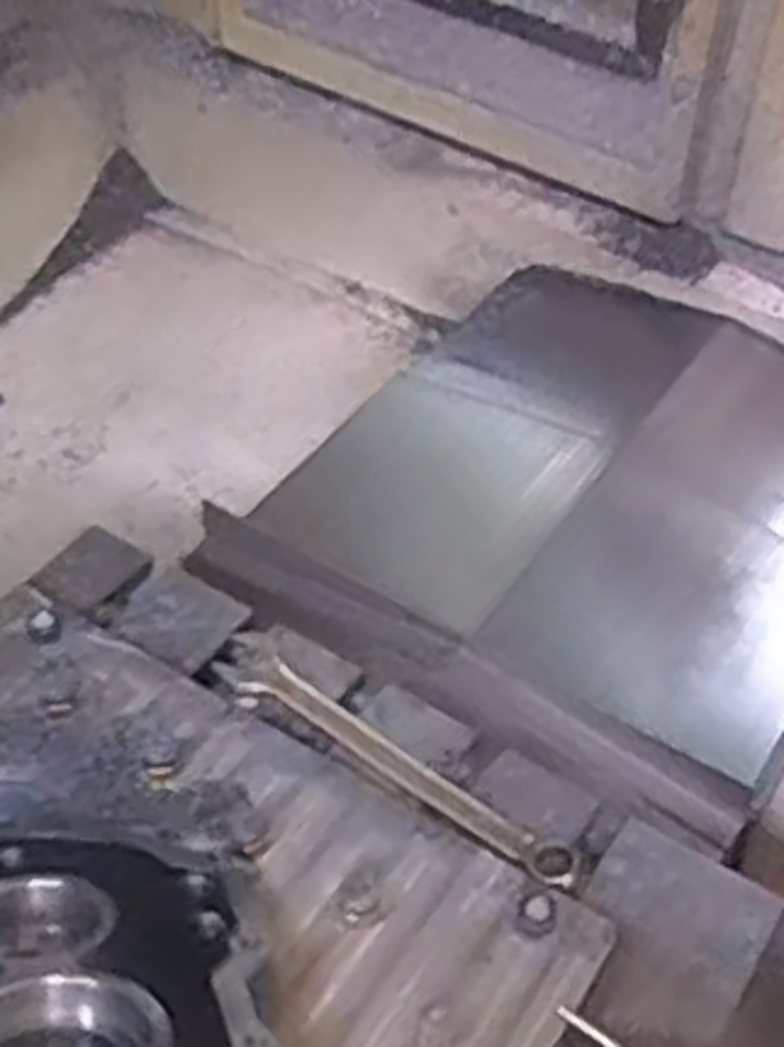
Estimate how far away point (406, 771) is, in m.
0.946
